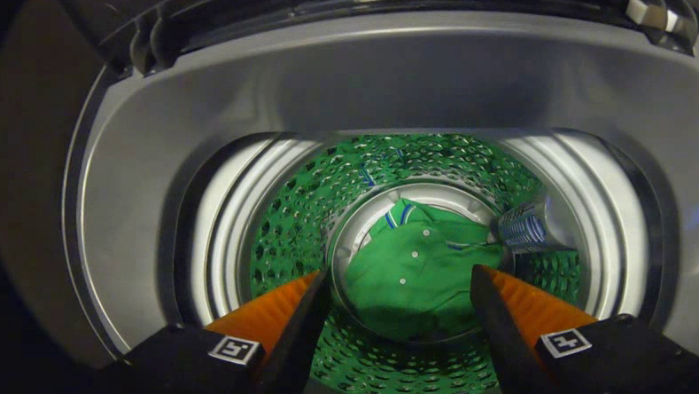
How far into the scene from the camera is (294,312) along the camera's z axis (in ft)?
0.389

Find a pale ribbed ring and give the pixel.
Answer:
[222,232]

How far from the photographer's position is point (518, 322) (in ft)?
0.296

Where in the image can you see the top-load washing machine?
(426, 90)

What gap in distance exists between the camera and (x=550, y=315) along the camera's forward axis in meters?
0.088

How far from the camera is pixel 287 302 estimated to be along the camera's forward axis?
129mm

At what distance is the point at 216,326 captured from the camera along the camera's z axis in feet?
0.332

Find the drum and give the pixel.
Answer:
(293, 223)

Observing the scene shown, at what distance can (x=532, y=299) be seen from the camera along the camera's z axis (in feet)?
0.339
